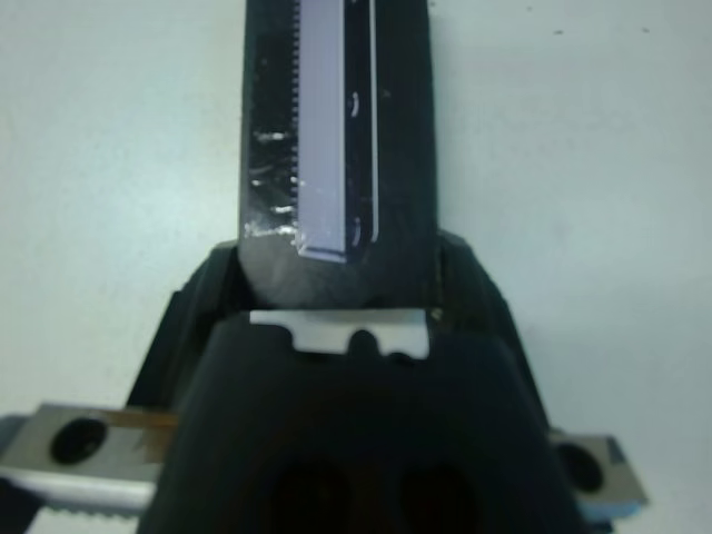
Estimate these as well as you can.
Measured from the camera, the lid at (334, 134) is 10.0 cm away.
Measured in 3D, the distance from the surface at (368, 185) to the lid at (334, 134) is 1.9 cm.
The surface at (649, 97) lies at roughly 13.7 cm from the camera.
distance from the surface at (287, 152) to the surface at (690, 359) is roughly 18.0 cm
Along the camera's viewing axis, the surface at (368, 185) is 9.8 cm out.
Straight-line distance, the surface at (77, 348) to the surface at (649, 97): 25.8 cm.
